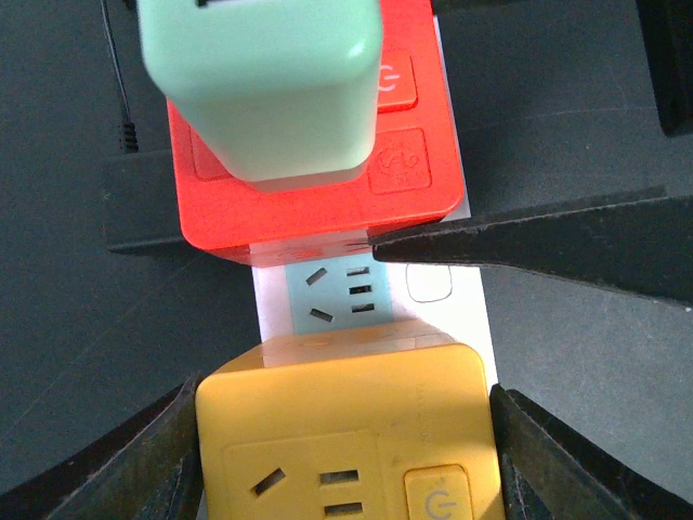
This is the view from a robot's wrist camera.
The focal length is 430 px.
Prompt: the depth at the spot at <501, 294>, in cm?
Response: Roughly 17.4 cm.

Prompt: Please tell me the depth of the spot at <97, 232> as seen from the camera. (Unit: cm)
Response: 17.4 cm from the camera.

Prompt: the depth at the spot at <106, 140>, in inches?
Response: That's 7.0 in.

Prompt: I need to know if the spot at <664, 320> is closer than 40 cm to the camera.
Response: yes

